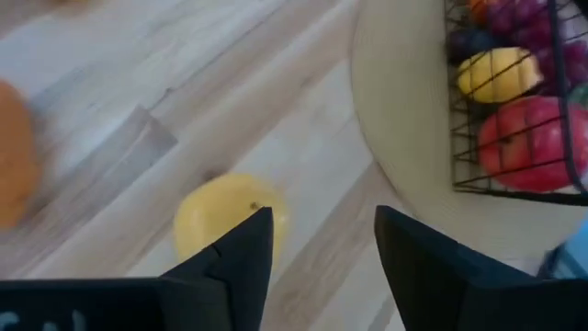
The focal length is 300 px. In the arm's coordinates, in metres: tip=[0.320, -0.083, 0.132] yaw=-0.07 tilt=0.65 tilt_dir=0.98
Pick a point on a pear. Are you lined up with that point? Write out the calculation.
Pear: at (221, 216)
Spot straight below the gripper: (247, 225)
Offset right in the picture ≈ -0.026 m
Offset up in the picture ≈ 0.005 m
Picture right, in the arm's axes = (cos(yaw), sin(yaw)) = (cos(-0.07), sin(-0.07)) = (0.998, -0.070)
Picture up, in the arm's axes = (-sin(yaw), cos(yaw)) = (0.070, 0.998)
Move = offset right × picture right + offset up × picture up = -0.026 × (0.998, -0.070) + 0.005 × (0.070, 0.998) = (-0.026, 0.007) m
Target = tip + move = (0.320, -0.083) + (-0.026, 0.007) = (0.294, -0.076) m
Length of the move = √((-0.026)² + 0.007²) = 0.027 m
Lined up (within 0.02 m)? 0.027 ≥ 0.02, so no
